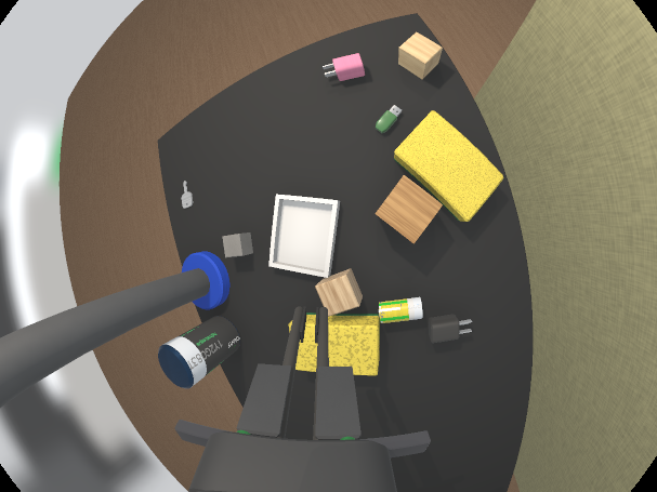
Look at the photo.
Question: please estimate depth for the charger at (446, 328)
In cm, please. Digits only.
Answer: 24.8

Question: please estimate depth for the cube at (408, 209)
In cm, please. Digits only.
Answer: 22.7

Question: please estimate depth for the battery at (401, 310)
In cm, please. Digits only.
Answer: 26.2

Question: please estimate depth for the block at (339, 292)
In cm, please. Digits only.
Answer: 26.3

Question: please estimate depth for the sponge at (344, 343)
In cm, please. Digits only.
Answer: 26.7

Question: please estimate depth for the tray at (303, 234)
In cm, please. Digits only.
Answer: 30.3

